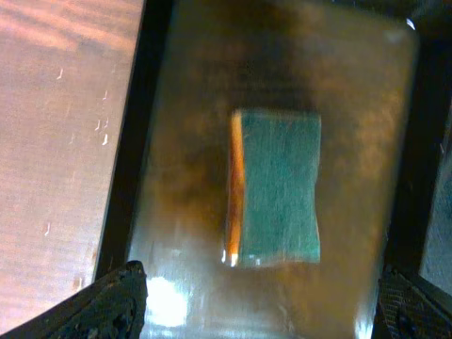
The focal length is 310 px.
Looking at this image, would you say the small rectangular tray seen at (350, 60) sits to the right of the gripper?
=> yes
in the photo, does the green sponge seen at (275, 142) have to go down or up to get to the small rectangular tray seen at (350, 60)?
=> up
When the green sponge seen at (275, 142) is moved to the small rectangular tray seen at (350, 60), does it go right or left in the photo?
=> right
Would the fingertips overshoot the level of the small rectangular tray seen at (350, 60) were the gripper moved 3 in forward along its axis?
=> no
